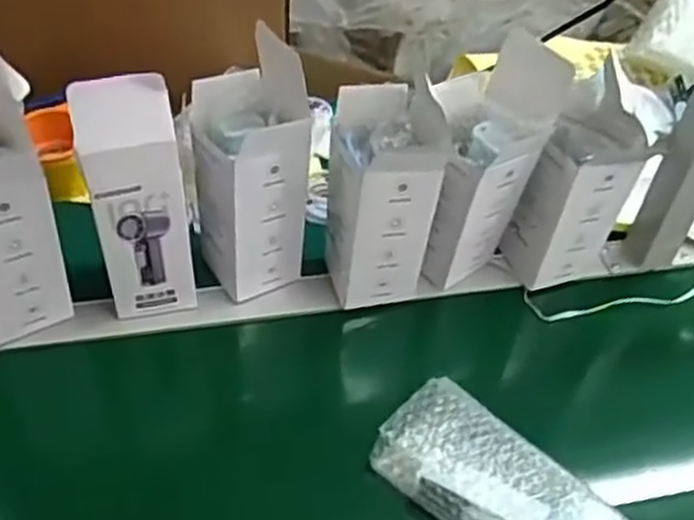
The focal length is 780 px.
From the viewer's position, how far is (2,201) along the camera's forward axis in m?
0.59

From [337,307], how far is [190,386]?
191 millimetres

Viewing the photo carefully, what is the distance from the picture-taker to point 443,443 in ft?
1.96

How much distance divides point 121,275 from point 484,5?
1.29m

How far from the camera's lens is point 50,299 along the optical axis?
67.6 centimetres

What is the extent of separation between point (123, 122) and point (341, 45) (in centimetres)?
130.7

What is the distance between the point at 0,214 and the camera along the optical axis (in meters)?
0.60

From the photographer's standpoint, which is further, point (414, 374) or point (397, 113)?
point (414, 374)

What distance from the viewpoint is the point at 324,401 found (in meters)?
0.81

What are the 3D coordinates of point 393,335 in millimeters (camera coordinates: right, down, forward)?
(48, 78, 799)

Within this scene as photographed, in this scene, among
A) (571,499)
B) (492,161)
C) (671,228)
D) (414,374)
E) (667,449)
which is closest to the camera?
(571,499)

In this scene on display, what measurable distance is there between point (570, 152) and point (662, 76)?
38.5 centimetres

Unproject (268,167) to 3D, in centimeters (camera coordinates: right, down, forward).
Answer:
(-6.4, -7.6, 64.3)

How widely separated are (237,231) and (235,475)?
0.925ft

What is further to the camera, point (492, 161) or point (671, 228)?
point (671, 228)

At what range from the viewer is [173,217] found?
645 millimetres

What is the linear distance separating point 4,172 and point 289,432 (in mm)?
390

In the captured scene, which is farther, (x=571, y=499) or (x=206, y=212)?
(x=206, y=212)

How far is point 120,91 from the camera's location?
55.5 cm

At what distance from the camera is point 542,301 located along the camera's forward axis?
832 millimetres

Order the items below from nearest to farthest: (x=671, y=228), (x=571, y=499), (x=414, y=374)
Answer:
(x=571, y=499) → (x=671, y=228) → (x=414, y=374)

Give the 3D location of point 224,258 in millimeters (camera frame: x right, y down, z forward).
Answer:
(-111, -1, 709)

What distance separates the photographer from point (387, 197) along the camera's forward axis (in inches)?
25.40
